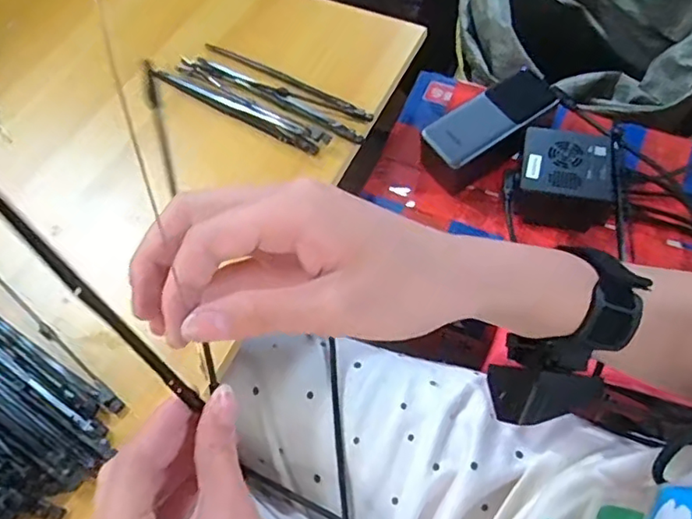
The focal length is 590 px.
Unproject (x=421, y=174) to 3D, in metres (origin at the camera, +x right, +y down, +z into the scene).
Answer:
(0.073, -0.082, 0.551)

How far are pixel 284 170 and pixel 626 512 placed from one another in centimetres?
36.0

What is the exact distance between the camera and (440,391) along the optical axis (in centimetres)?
46.6

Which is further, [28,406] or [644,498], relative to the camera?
[28,406]

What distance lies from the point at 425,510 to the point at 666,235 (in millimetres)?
308

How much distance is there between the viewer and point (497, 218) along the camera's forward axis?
1.695ft

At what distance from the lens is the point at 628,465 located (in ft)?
1.31

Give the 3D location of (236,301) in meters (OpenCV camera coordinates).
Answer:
(-0.040, 0.015, 0.225)

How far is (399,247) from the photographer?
22.3cm

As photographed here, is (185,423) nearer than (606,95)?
Yes

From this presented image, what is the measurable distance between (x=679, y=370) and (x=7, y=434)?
0.41m

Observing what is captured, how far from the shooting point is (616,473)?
392mm

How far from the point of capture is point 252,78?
543 millimetres

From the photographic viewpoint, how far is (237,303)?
224 millimetres

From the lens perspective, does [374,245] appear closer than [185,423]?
Yes

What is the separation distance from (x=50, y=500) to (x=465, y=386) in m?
0.29

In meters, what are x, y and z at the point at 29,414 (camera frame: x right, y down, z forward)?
(-0.200, 0.098, 0.401)

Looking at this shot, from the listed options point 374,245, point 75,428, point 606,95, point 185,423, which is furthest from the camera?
point 606,95

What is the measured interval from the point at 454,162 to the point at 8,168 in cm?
38.1

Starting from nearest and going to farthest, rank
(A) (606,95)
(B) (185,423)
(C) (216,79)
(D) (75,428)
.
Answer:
(B) (185,423) → (D) (75,428) → (C) (216,79) → (A) (606,95)

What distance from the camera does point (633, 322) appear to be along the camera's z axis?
11.21 inches

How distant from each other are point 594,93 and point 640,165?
0.18m

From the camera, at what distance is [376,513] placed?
0.45 metres
